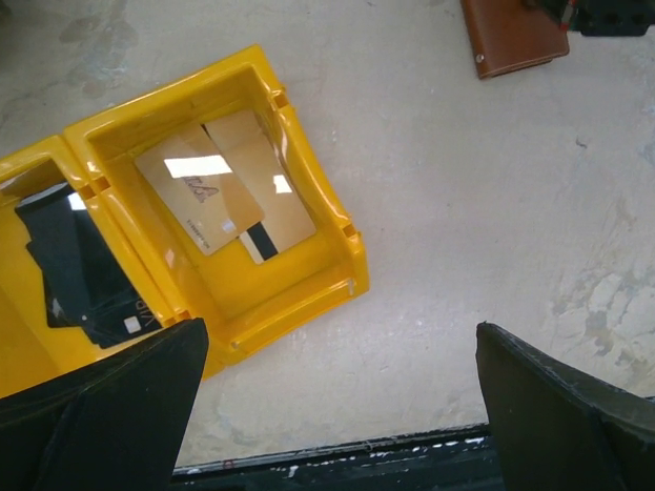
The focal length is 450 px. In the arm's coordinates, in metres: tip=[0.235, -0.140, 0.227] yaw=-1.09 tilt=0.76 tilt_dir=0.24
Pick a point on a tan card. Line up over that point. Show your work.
Tan card: pixel (206, 197)
Going straight down, the gripper lands at: (288, 259)
Error right in the image ≈ -0.060 m
Error up in the image ≈ 0.046 m
Image right, in the arm's axes = (cos(yaw), sin(yaw)) = (cos(-1.09), sin(-1.09)) = (0.462, -0.887)
Image up, in the arm's axes = (-sin(yaw), cos(yaw)) = (0.887, 0.462)
Move = error right * image right + error up * image up = -0.060 * (0.462, -0.887) + 0.046 * (0.887, 0.462) = (0.013, 0.074) m
Goal = tip + move = (0.235, -0.140) + (0.013, 0.074) = (0.248, -0.066) m
Length of the move = sqrt(0.013^2 + 0.074^2) = 0.075 m
Lined up before the move (within 0.02 m)? 0.075 >= 0.02, so no
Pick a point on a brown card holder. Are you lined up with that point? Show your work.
Brown card holder: pixel (518, 39)
Going straight down, the gripper lands at: (288, 259)
Error right in the image ≈ 0.179 m
Error up in the image ≈ 0.174 m
Image right, in the arm's axes = (cos(yaw), sin(yaw)) = (cos(-1.09), sin(-1.09)) = (0.462, -0.887)
Image up, in the arm's axes = (-sin(yaw), cos(yaw)) = (0.887, 0.462)
Move = error right * image right + error up * image up = 0.179 * (0.462, -0.887) + 0.174 * (0.887, 0.462) = (0.237, -0.078) m
Goal = tip + move = (0.235, -0.140) + (0.237, -0.078) = (0.472, -0.218) m
Length of the move = sqrt(0.237^2 + (-0.078)^2) = 0.250 m
Lined up (within 0.02 m)? 0.250 >= 0.02, so no
